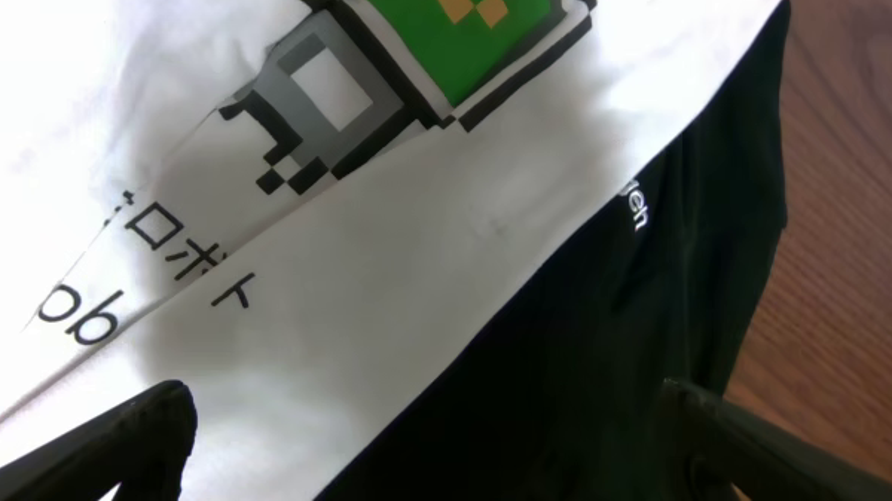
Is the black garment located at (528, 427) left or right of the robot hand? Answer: right
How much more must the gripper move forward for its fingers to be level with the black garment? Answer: 5 cm
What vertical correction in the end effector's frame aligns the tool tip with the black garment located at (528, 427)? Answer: down: 6 cm
